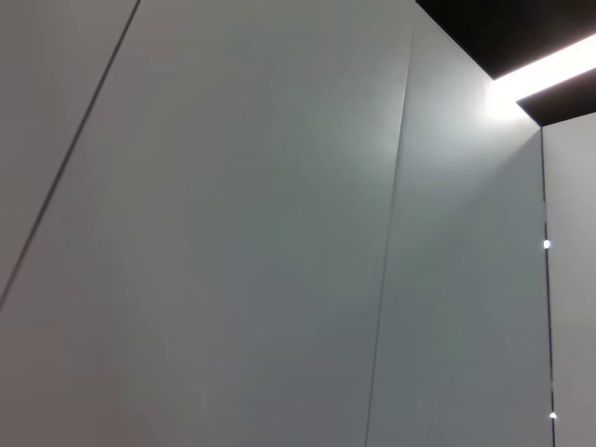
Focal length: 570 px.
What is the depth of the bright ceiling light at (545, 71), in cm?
229.9
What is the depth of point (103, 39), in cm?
52.0
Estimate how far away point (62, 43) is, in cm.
49.1
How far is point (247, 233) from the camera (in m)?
0.585
